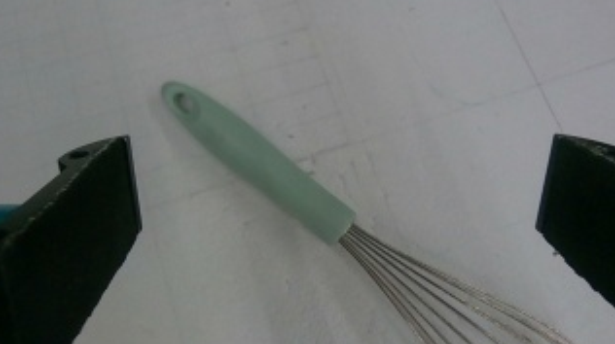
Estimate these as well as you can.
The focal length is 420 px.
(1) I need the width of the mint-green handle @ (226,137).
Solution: Roughly 2.2 centimeters
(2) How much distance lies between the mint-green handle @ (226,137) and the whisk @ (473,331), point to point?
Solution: Roughly 16.6 centimeters
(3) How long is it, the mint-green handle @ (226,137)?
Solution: Roughly 12.3 centimeters
